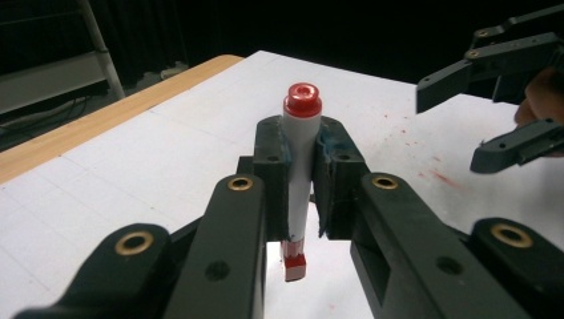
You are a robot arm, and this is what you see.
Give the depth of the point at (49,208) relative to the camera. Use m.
Roughly 0.26 metres
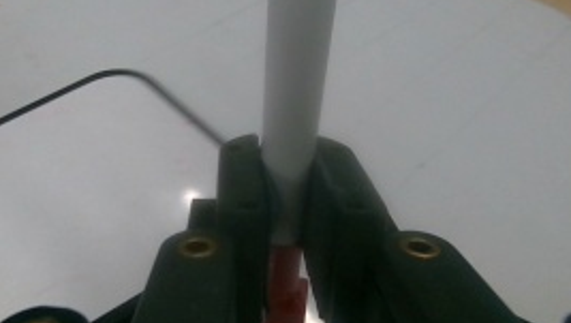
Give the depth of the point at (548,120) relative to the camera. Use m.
Roughly 0.21 metres
